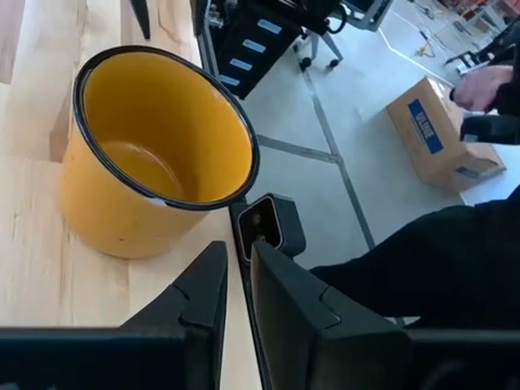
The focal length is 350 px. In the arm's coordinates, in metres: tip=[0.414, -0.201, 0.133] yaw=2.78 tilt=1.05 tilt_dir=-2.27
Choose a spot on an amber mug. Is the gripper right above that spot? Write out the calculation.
Amber mug: at (160, 160)
Spot straight below the gripper: (112, 350)
Offset right in the picture: about 0.010 m
Offset up in the picture: about 0.138 m
Picture right, in the arm's axes = (cos(yaw), sin(yaw)) = (cos(2.78), sin(2.78)) = (-0.935, 0.354)
Picture up, in the arm's axes = (-sin(yaw), cos(yaw)) = (-0.354, -0.935)
Move = offset right * picture right + offset up * picture up = 0.010 * (-0.935, 0.354) + 0.138 * (-0.354, -0.935) = (-0.058, -0.125) m
New position = tip + move = (0.414, -0.201) + (-0.058, -0.125) = (0.356, -0.326) m
Length of the move = sqrt((-0.058)^2 + (-0.125)^2) = 0.138 m
Lined up (within 0.02 m)? 0.138 >= 0.02, so no
